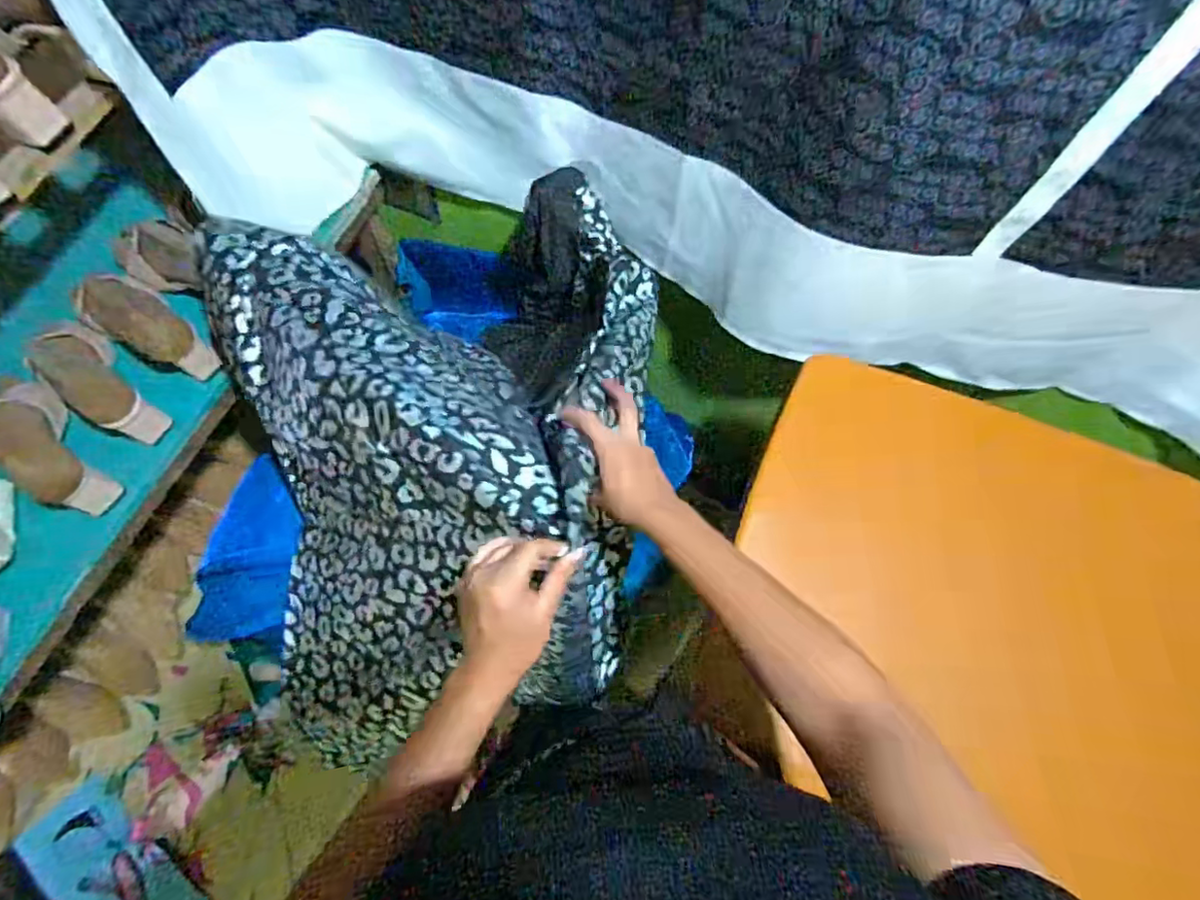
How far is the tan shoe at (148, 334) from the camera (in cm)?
78.9
